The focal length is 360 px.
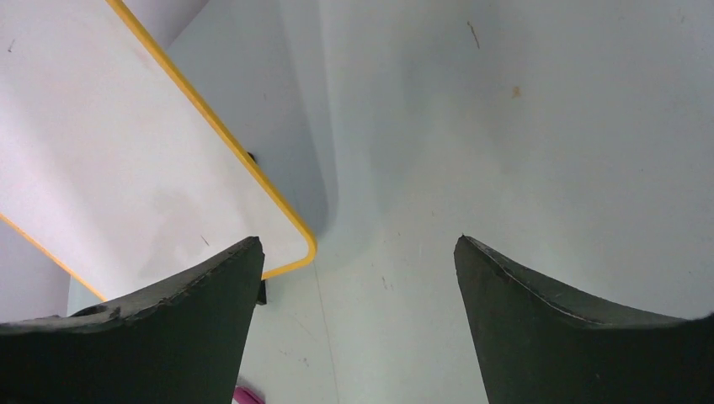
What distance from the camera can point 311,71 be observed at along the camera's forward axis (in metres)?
0.369

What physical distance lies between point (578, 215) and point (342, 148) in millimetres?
192

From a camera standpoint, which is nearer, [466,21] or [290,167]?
[466,21]

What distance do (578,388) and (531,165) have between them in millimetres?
177

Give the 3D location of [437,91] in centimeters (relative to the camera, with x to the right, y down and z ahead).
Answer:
(5.8, -8.4, 27.2)

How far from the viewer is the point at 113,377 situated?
61 mm

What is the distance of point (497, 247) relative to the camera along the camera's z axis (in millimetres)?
226

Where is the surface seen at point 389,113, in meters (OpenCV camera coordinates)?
(0.024, -0.074, 0.296)

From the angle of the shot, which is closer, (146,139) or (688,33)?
(688,33)

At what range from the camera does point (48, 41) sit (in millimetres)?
247

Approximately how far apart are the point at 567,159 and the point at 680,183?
52 mm

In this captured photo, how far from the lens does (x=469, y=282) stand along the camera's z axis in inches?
5.11

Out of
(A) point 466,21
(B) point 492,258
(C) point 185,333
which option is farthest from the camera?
(A) point 466,21

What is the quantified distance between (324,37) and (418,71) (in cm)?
13.1

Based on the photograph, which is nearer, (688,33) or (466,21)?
(688,33)

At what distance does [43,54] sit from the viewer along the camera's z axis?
0.837 feet

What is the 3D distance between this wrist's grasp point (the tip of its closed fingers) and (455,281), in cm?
11.5

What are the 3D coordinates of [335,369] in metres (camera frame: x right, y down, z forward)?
(-0.019, 0.131, 0.286)

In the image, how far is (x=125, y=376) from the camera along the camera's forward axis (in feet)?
0.210

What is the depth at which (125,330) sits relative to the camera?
6.5cm

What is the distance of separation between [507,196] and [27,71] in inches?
14.04

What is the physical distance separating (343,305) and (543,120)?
0.196 meters

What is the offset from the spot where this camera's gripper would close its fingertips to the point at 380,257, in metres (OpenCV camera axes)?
(0.016, 0.024, 0.129)

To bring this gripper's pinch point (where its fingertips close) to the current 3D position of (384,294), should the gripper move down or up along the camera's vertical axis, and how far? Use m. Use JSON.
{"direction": "down", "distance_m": 0.051}

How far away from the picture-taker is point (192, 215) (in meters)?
0.311

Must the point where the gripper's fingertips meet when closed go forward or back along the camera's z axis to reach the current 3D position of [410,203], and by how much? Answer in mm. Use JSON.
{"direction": "forward", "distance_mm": 121}

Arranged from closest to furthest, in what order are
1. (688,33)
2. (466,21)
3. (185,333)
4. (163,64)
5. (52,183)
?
(185,333)
(688,33)
(163,64)
(466,21)
(52,183)
